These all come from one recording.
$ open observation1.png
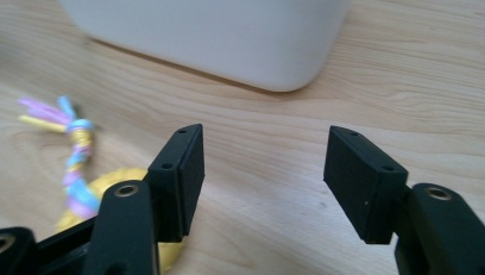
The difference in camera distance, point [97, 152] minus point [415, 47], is -40 mm.
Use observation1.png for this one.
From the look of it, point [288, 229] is 147 mm from the camera.
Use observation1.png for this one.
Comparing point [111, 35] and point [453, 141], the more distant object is point [111, 35].
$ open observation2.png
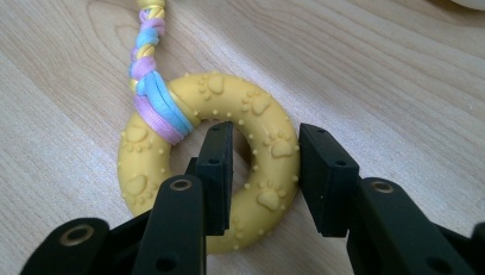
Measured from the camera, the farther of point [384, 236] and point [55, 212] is point [55, 212].
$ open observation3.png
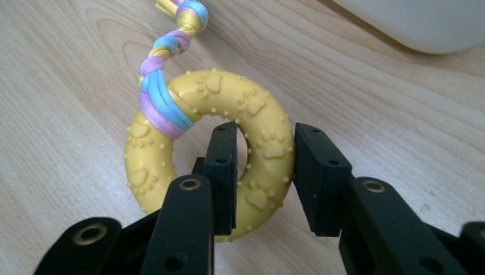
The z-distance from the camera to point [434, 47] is 138 mm.
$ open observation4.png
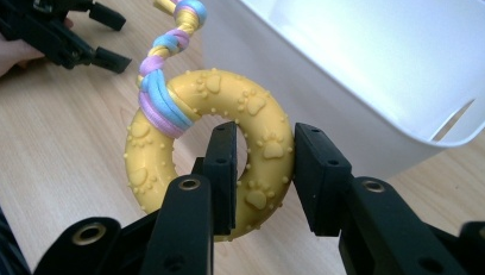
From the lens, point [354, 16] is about 309 mm away.
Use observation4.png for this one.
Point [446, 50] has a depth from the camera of 253 mm.
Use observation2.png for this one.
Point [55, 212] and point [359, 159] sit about 131 mm from each other.
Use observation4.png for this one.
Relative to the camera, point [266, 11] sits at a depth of 352 mm.
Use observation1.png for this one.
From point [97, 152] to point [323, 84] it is 178 mm.
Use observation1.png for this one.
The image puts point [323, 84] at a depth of 207 mm.
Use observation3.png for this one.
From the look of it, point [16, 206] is 145 mm from the camera.
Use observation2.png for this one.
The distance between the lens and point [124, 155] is 93 mm.
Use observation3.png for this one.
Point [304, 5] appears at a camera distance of 170 mm.
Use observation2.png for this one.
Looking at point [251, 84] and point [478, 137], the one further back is point [478, 137].
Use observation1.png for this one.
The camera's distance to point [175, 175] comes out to 72 mm.
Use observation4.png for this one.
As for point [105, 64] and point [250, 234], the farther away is point [105, 64].
